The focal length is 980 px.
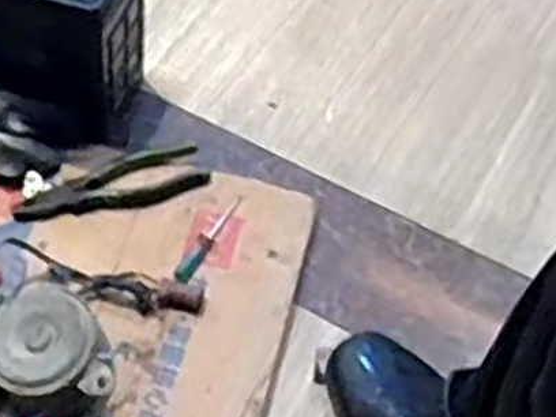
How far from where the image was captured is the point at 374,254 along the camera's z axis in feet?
3.34

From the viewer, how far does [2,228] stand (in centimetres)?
95.3

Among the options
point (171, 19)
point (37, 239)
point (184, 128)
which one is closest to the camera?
point (37, 239)

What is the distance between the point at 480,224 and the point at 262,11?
371mm

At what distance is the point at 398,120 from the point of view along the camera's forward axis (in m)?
1.15

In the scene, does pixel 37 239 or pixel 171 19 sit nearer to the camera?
pixel 37 239

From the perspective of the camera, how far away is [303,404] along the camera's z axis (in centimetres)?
90.2

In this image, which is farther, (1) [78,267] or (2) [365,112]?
(2) [365,112]

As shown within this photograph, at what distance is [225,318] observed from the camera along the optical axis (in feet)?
3.02

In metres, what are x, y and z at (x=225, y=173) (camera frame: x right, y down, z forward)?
(-0.055, -0.036, 1.021)

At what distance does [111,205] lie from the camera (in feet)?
3.19

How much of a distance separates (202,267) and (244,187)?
10.7 cm

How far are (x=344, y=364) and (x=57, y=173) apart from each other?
1.137ft

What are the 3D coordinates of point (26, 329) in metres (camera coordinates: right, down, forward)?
(-0.214, 0.104, 0.819)

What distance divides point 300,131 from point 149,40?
0.702ft

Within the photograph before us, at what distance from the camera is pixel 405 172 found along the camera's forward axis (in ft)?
3.59

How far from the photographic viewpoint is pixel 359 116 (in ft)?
3.73

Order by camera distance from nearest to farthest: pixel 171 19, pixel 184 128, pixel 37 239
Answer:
pixel 37 239 → pixel 184 128 → pixel 171 19

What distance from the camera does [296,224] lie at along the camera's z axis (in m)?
0.98

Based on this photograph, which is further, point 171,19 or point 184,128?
point 171,19

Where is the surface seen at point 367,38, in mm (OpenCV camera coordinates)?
(104, -204, 1217)

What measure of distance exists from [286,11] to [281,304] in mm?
451

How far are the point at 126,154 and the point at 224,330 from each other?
229 millimetres
